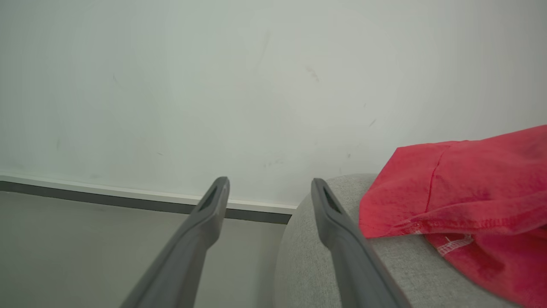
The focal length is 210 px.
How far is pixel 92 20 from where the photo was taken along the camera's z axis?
0.382m

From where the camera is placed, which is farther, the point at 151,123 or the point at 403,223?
the point at 151,123

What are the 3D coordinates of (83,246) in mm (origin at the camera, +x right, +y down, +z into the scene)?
(-450, 180, 473)

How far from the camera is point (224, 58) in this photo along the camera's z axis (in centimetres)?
41.7

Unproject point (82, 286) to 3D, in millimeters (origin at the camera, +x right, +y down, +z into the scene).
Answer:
(-388, 237, 401)

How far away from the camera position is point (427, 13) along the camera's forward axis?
36.5 cm

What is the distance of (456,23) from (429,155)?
1.233 feet

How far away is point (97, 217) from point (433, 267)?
71.9 cm

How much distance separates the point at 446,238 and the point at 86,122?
0.696 m

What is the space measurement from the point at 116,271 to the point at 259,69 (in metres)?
0.533

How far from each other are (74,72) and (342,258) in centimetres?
63.1

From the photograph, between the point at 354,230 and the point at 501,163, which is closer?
the point at 354,230

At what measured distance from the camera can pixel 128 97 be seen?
1.504 ft

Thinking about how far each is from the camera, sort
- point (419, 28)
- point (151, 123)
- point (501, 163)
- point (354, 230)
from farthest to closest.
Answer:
point (151, 123)
point (419, 28)
point (501, 163)
point (354, 230)

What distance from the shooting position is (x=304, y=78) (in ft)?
1.418

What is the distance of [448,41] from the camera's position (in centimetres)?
38.6

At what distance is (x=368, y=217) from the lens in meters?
0.188

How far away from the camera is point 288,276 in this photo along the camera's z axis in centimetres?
24.0

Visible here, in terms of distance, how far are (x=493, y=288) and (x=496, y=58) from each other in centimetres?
51.4

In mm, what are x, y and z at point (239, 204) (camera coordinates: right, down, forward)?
(-95, 97, 591)

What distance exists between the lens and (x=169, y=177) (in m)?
0.567

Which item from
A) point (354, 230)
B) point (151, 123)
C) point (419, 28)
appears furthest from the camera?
point (151, 123)

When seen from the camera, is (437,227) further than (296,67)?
No
